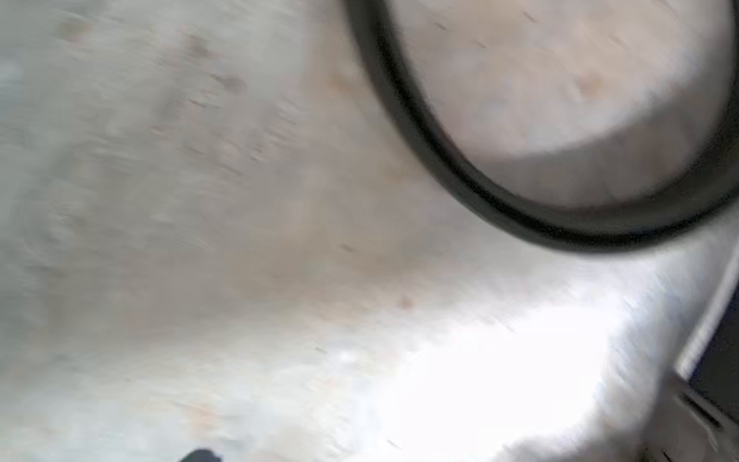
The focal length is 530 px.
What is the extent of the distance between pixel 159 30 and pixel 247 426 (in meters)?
0.112

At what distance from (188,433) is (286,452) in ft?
0.093

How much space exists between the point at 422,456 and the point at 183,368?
75 millimetres

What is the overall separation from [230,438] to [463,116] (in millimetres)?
113

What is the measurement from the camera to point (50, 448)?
0.183 m

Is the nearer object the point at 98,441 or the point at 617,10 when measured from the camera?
the point at 617,10

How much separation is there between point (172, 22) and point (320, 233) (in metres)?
0.071

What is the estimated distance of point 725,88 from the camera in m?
0.149

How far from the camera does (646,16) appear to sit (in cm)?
14.9

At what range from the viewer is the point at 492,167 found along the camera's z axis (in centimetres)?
16.0

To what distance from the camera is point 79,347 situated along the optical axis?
178mm

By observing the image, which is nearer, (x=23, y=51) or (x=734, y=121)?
(x=734, y=121)

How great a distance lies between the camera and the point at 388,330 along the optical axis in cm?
17.0

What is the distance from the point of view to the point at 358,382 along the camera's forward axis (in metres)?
0.173

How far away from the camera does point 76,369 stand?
17.9cm

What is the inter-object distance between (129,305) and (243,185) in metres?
0.045

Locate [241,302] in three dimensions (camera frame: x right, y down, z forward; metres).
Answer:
(-0.035, 0.019, 0.173)

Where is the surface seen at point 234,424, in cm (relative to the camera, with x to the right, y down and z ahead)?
(-3.7, 5.2, 17.7)

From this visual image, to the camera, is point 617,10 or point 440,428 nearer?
point 617,10

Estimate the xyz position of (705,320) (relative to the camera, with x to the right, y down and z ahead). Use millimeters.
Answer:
(111, 28, 161)

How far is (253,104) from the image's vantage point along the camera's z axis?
165 mm
